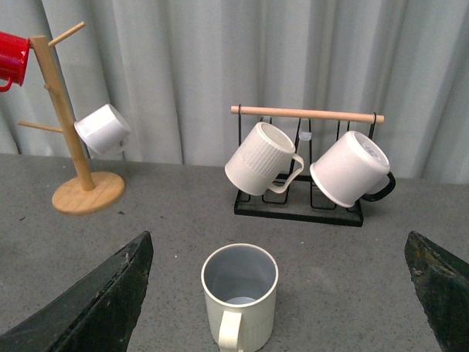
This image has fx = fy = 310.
The end effector points straight at the cup at (x=240, y=298) after shifting two centimetres to the left and twenty-eight centimetres down.
The along-axis distance from the fingertips to the cup at (x=240, y=298) works out to nineteen centimetres.
